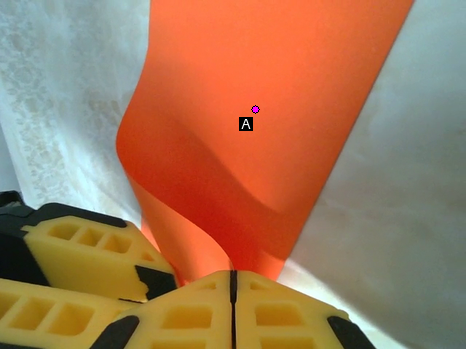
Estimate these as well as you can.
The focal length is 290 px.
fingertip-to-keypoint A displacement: 0.01m to the right; 0.05m up; 0.02m forward
